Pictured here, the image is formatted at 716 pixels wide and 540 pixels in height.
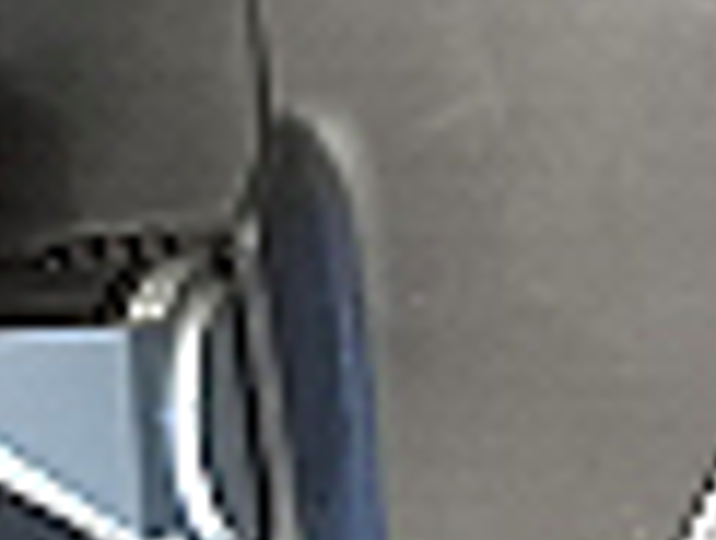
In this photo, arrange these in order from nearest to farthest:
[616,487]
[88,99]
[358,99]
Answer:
[616,487]
[358,99]
[88,99]

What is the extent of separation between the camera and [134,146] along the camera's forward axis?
0.486 metres

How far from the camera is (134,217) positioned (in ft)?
1.579

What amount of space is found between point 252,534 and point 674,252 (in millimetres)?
183

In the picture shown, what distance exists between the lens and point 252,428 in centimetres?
39.1

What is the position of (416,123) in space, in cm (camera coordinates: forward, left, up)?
(41.1, -2.3, 5.7)

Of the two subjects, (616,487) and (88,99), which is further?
(88,99)

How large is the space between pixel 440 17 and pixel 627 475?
185 mm

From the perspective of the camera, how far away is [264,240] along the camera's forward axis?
392 millimetres

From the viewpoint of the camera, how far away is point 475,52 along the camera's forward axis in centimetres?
40.5

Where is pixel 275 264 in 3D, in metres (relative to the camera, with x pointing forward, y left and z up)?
(0.393, 0.031, 0.002)

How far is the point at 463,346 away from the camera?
40.3 centimetres

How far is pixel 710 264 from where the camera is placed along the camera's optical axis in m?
0.381

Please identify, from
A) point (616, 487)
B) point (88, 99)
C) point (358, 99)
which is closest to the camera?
point (616, 487)

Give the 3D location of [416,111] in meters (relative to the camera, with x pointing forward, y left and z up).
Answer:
(0.411, -0.023, 0.062)

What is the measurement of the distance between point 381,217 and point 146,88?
5.69 inches

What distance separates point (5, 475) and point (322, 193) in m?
0.167

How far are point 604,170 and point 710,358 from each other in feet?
0.252

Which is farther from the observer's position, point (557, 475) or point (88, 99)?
point (88, 99)

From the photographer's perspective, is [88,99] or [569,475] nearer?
[569,475]

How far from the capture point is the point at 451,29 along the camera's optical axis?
1.338 feet

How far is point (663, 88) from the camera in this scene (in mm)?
386
